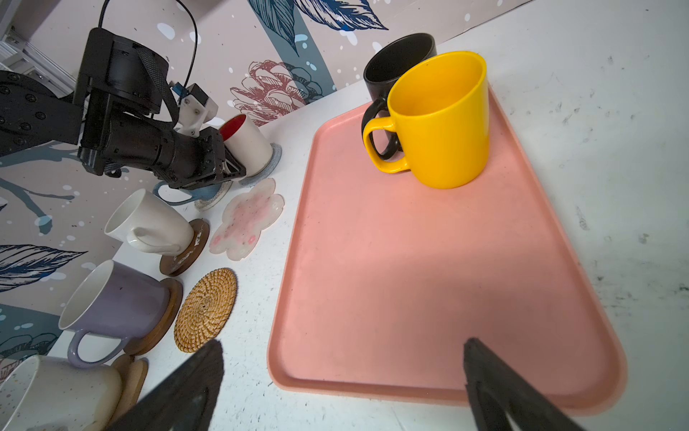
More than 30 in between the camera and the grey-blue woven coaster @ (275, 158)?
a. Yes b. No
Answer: b. No
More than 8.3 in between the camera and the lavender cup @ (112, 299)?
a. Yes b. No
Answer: a. Yes
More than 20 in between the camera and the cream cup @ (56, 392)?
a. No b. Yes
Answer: a. No
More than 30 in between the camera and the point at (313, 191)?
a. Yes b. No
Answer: b. No
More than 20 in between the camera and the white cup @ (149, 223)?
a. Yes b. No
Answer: b. No
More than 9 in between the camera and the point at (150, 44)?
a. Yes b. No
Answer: a. Yes
